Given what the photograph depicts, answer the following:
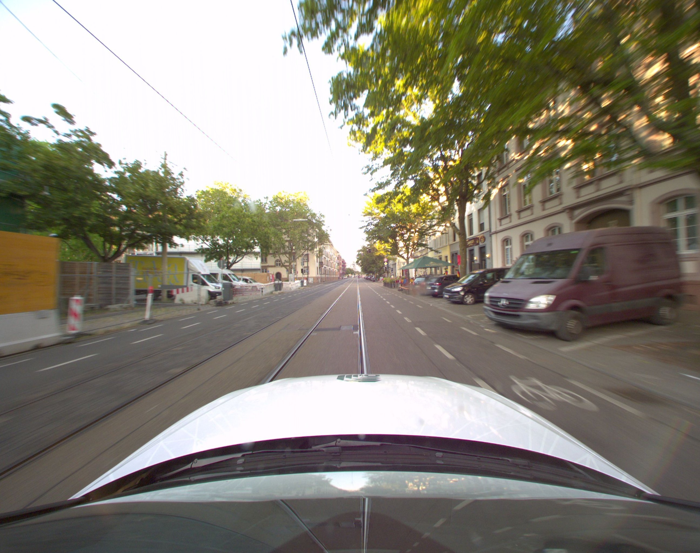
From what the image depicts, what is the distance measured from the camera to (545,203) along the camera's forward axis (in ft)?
48.0

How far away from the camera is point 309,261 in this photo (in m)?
66.7

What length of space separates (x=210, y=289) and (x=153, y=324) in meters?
9.88

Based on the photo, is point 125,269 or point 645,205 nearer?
point 645,205

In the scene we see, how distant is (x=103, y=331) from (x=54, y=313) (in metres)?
1.73

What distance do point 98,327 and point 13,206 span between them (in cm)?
931

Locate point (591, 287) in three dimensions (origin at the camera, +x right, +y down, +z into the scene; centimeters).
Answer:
(550, 29, 609)

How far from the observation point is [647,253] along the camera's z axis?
671 cm

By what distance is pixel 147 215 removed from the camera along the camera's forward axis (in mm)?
14153

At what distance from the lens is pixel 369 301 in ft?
52.5

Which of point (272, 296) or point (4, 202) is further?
point (272, 296)

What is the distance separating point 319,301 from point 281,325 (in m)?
8.39

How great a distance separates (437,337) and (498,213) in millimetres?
16527

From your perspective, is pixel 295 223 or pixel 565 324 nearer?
pixel 565 324

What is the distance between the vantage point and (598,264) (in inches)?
259

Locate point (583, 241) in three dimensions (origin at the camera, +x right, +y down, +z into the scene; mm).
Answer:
(5496, -785, 6307)

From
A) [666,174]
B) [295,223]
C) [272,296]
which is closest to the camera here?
[666,174]

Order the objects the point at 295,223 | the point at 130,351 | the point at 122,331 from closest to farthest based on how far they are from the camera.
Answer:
the point at 130,351, the point at 122,331, the point at 295,223

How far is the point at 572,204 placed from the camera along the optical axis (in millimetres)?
12337

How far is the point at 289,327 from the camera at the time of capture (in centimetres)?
810

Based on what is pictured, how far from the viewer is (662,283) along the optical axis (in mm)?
6733

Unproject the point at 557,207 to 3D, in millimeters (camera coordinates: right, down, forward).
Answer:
(10572, -3494, 13705)

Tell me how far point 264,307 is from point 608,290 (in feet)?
45.8
